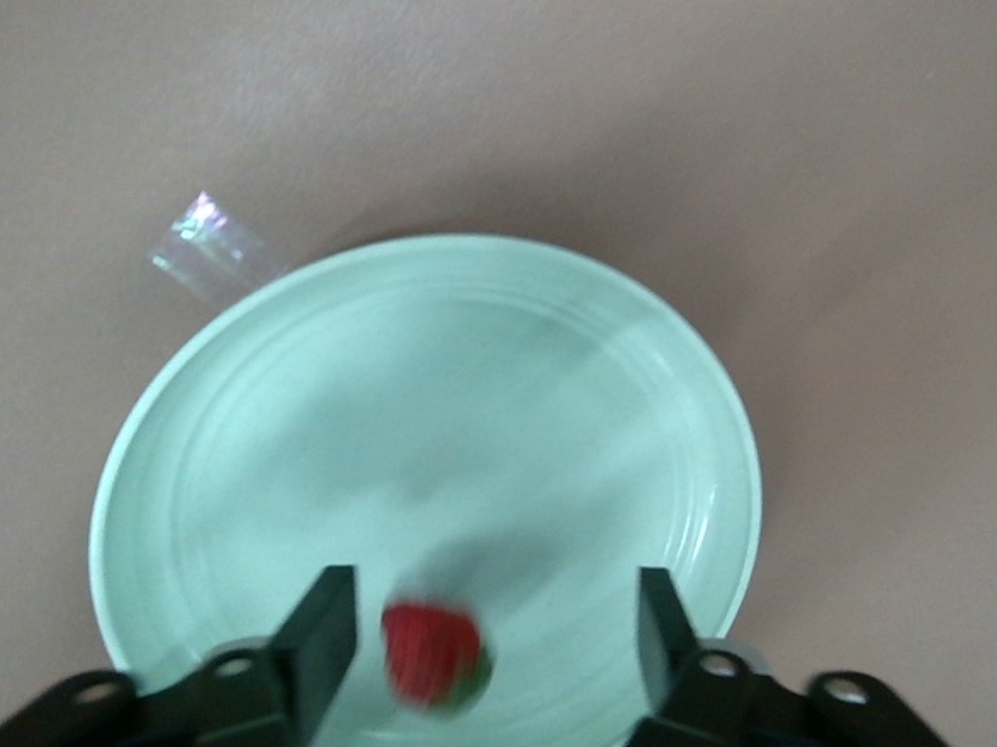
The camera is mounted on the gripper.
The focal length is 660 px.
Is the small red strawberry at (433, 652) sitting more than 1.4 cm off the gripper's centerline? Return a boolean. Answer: True
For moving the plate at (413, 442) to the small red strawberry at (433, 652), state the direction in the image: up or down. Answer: Down.
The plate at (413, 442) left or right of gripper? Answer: Left.
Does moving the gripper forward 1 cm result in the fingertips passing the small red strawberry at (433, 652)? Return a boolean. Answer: False
